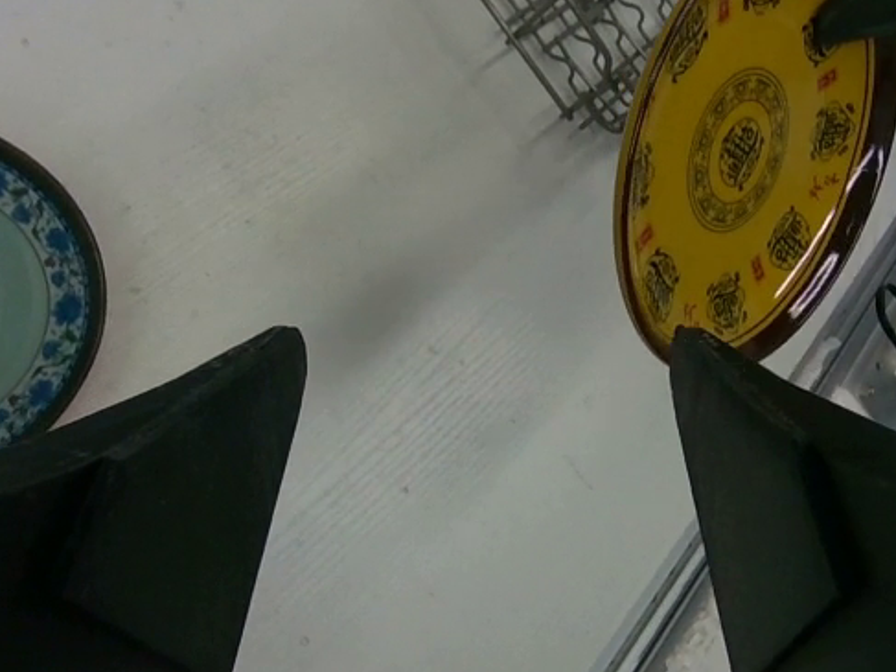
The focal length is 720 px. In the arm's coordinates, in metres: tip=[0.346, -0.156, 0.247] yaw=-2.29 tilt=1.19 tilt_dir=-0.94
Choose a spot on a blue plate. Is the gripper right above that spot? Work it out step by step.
Blue plate: at (11, 267)
Spot straight below the gripper: (266, 402)
Gap right in the picture: about -0.110 m
Gap up in the picture: about 0.047 m
Picture right, in the arm's axes = (cos(yaw), sin(yaw)) = (cos(-2.29), sin(-2.29)) = (-0.659, -0.752)
Picture up, in the arm's axes = (-sin(yaw), cos(yaw)) = (0.752, -0.659)
Move = gap right * picture right + gap up * picture up = -0.110 * (-0.659, -0.752) + 0.047 * (0.752, -0.659) = (0.108, 0.052) m
Goal = tip + move = (0.346, -0.156) + (0.108, 0.052) = (0.454, -0.104) m
Length of the move = sqrt(0.108^2 + 0.052^2) = 0.120 m
Lined up (within 0.02 m)? 0.120 >= 0.02, so no
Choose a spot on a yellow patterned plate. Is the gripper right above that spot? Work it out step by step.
Yellow patterned plate: at (758, 135)
Spot straight below the gripper: (266, 402)
Gap right in the picture: about 0.113 m
Gap up in the picture: about 0.080 m
Picture right, in the arm's axes = (cos(yaw), sin(yaw)) = (cos(-2.29), sin(-2.29)) = (-0.659, -0.752)
Picture up, in the arm's axes = (-sin(yaw), cos(yaw)) = (0.752, -0.659)
Move = gap right * picture right + gap up * picture up = 0.113 * (-0.659, -0.752) + 0.080 * (0.752, -0.659) = (-0.014, -0.138) m
Goal = tip + move = (0.346, -0.156) + (-0.014, -0.138) = (0.332, -0.294) m
Length of the move = sqrt((-0.014)^2 + (-0.138)^2) = 0.139 m
Lined up (within 0.02 m)? 0.139 >= 0.02, so no
